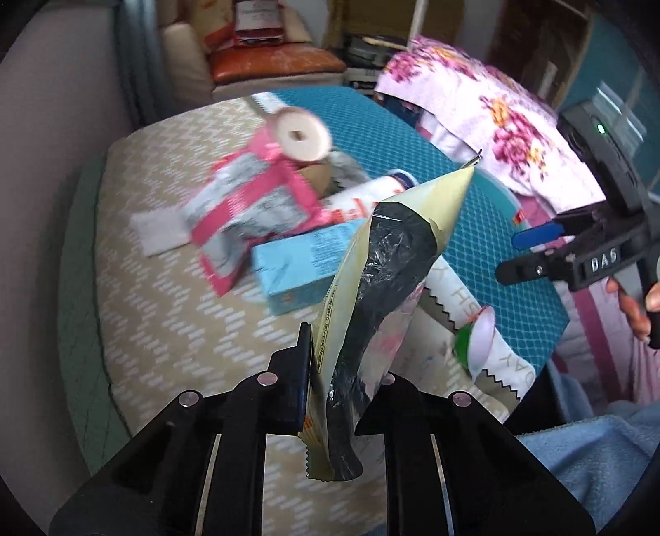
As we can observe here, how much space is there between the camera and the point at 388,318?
0.246 feet

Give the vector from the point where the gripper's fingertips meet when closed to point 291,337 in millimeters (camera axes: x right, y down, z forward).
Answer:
(-24, 18, 61)

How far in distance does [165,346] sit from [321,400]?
0.517ft

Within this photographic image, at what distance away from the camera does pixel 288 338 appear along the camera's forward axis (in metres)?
0.190

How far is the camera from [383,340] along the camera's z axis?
0.250ft

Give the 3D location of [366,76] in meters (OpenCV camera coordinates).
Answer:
(0.276, -1.219, 1.251)

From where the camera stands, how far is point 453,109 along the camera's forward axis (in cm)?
54.7

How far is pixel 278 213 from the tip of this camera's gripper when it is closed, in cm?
8.3

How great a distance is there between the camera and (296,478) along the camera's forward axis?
0.136 m

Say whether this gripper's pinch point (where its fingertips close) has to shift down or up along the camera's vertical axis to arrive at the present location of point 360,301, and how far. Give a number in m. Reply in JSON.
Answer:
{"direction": "up", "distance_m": 0.025}

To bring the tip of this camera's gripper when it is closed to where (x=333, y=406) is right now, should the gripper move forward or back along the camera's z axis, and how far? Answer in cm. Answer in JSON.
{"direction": "back", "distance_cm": 5.5}

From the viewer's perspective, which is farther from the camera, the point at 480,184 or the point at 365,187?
the point at 480,184

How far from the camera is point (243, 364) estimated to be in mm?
175

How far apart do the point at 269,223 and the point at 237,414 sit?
0.417 feet

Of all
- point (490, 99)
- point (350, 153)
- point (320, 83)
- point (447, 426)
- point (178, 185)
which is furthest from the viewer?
point (320, 83)

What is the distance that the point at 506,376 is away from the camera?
6.93 inches

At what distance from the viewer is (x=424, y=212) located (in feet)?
0.237

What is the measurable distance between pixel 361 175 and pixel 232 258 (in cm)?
19.7

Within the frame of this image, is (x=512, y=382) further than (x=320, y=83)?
No

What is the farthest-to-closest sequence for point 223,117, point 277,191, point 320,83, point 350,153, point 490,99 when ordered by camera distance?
1. point 320,83
2. point 490,99
3. point 223,117
4. point 350,153
5. point 277,191

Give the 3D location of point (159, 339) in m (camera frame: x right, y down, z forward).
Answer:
(-0.136, 0.059, 0.173)

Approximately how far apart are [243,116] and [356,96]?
0.823 feet

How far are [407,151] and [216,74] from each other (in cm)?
94.7

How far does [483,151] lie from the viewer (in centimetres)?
51.8

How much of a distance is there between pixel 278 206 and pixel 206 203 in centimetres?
4.8

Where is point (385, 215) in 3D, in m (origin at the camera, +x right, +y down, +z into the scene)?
(0.020, -0.017, 0.077)

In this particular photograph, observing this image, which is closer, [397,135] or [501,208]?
[397,135]
